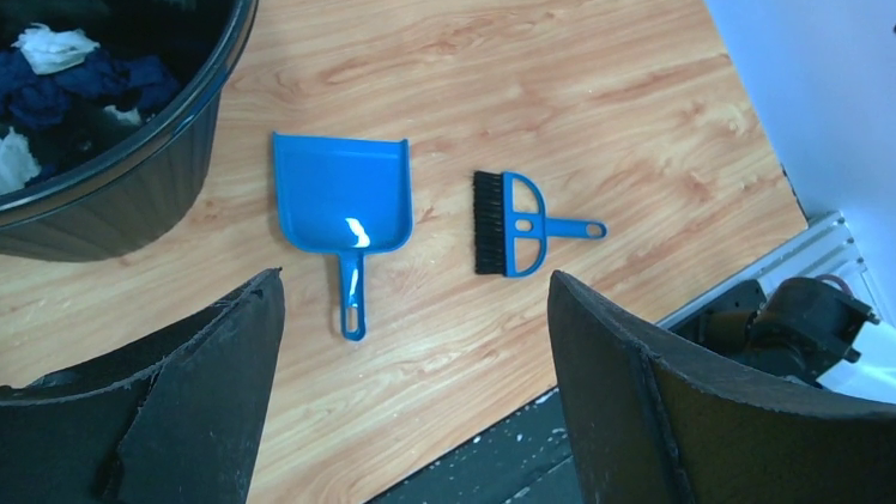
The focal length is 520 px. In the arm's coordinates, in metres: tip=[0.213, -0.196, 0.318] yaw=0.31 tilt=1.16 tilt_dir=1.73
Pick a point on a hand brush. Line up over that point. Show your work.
Hand brush: at (506, 225)
Spot straight below the gripper: (296, 326)
Offset right in the picture ≈ 0.198 m
Offset up in the picture ≈ 0.104 m
Picture right, in the arm's axes = (cos(yaw), sin(yaw)) = (cos(0.31), sin(0.31)) = (0.952, 0.305)
Picture up, in the arm's axes = (-sin(yaw), cos(yaw)) = (-0.305, 0.952)
Move = offset right × picture right + offset up × picture up = 0.198 × (0.952, 0.305) + 0.104 × (-0.305, 0.952) = (0.157, 0.159) m
Target = tip + move = (0.213, -0.196) + (0.157, 0.159) = (0.370, -0.037) m
Distance to move = √(0.157² + 0.159²) = 0.223 m
Already lined up (within 0.02 m)? 0.223 ≥ 0.02, so no
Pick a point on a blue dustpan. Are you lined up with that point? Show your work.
Blue dustpan: at (343, 177)
Spot straight below the gripper: (296, 326)
Offset right in the picture ≈ 0.033 m
Offset up in the picture ≈ 0.134 m
Picture right, in the arm's axes = (cos(yaw), sin(yaw)) = (cos(0.31), sin(0.31)) = (0.952, 0.305)
Picture up, in the arm's axes = (-sin(yaw), cos(yaw)) = (-0.305, 0.952)
Move = offset right × picture right + offset up × picture up = 0.033 × (0.952, 0.305) + 0.134 × (-0.305, 0.952) = (-0.009, 0.138) m
Target = tip + move = (0.213, -0.196) + (-0.009, 0.138) = (0.204, -0.058) m
Distance to move = √((-0.009)² + 0.138²) = 0.138 m
Lined up (within 0.02 m)? 0.138 ≥ 0.02, so no
